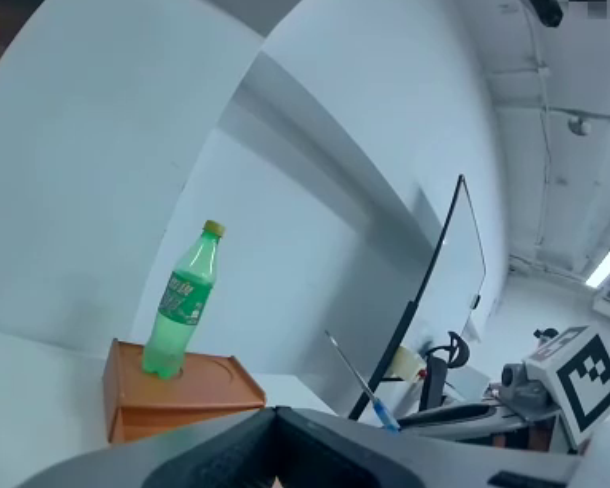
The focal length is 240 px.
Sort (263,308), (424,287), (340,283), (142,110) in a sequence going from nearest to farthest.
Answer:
(142,110)
(263,308)
(424,287)
(340,283)

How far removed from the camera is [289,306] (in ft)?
2.80

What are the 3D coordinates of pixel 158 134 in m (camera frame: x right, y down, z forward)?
(-0.238, -0.196, 0.357)

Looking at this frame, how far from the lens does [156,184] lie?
1.202 feet

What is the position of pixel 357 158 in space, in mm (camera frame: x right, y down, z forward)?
(171, -277, 788)

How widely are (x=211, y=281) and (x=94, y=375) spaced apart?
0.27 m

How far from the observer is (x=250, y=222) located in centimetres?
70.1

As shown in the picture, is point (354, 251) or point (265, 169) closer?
point (265, 169)

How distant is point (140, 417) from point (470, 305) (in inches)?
78.95

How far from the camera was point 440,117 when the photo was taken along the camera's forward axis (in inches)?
42.24

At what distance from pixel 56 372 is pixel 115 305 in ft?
0.50

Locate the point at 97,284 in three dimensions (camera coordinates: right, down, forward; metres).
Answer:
(-0.349, 0.055, 0.315)

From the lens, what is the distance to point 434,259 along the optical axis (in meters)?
0.90

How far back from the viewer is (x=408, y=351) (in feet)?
2.65

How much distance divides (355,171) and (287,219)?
12.18 inches

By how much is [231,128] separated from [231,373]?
60.6 cm

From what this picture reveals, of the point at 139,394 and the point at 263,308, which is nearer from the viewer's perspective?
the point at 139,394

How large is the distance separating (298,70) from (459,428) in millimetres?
701

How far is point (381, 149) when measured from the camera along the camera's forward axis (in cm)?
79.0

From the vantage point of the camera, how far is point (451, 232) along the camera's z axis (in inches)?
37.40

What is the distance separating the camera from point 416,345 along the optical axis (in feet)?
3.19

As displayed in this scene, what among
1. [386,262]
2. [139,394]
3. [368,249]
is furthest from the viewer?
[386,262]

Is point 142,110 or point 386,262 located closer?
point 142,110
